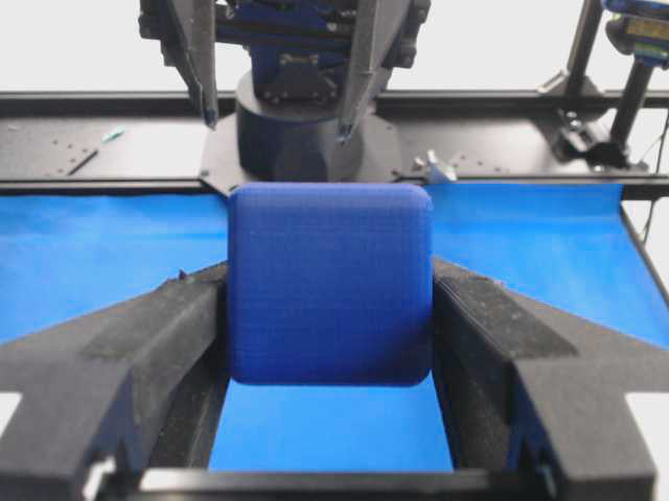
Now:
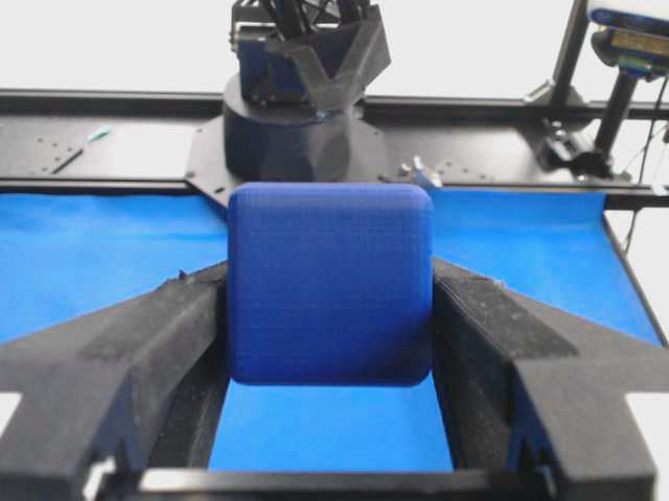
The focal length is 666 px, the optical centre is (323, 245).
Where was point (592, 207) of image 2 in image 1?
[609, 197]
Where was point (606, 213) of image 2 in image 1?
[624, 204]
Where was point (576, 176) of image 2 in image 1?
[592, 167]
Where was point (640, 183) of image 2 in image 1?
[657, 172]
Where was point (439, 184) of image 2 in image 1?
[453, 177]
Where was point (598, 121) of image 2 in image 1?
[614, 111]
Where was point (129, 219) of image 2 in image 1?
[144, 219]
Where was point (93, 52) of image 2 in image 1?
[106, 53]
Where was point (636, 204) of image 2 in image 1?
[653, 193]
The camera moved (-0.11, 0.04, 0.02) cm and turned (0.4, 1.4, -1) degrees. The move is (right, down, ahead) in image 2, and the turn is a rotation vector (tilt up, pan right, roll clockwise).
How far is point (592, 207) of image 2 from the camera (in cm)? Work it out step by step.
Match in image 1: (609, 197)
Lens distortion: small
Corrected for the turn = (609, 197) rotated by (-0.4, -1.4, 1) degrees = (591, 207)
Parallax in x = 591 − 592 = -1 px, too small to triangulate
Depth by eye ≈ 65.0 cm
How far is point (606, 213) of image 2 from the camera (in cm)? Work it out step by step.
Match in image 1: (624, 204)
Lens distortion: small
Corrected for the turn = (624, 204) rotated by (-0.4, -1.4, 1) degrees = (605, 214)
Parallax in x = 605 − 606 = -1 px, too small to triangulate
Depth by eye ≈ 66.9 cm
